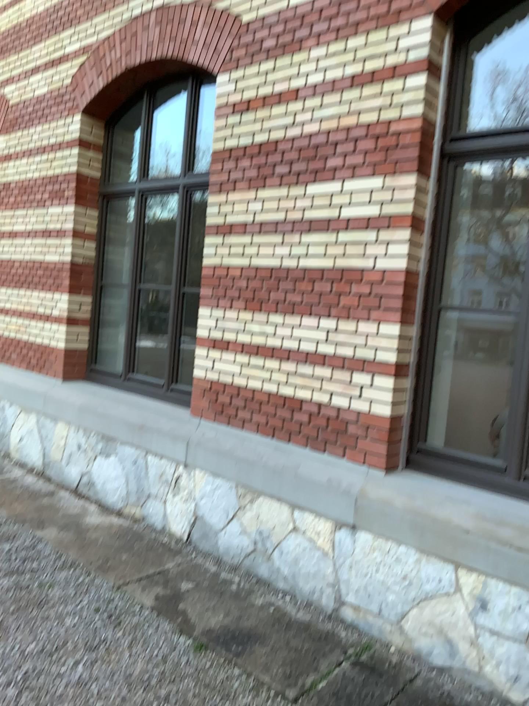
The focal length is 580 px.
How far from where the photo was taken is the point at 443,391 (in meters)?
3.61

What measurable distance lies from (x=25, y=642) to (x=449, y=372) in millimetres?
2799

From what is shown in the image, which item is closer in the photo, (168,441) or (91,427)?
(168,441)

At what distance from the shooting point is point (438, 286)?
11.1 ft

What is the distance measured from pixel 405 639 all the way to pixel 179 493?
1.74 m

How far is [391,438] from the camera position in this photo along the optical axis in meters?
3.12

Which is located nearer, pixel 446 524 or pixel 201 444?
pixel 446 524

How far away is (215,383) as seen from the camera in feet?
12.9

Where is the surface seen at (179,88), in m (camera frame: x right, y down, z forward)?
(-0.67, -2.03, 4.61)

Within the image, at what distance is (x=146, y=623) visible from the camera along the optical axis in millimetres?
2947

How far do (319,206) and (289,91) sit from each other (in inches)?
30.3

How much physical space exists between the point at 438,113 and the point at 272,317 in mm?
1452

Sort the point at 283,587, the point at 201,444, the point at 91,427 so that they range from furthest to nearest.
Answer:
the point at 91,427
the point at 201,444
the point at 283,587

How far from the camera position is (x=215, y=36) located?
13.1 feet

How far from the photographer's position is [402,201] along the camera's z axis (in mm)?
3027

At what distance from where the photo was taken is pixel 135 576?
11.1 ft

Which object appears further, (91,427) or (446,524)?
(91,427)

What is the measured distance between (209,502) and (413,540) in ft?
4.70

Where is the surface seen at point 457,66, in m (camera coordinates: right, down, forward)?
(1.03, -1.48, 3.10)

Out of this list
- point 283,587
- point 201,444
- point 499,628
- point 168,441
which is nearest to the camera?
point 499,628

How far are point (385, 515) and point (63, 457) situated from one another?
297 centimetres

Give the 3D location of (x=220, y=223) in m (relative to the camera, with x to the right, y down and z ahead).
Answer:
(-0.29, -0.82, 3.92)

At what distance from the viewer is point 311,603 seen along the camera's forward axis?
3145 mm
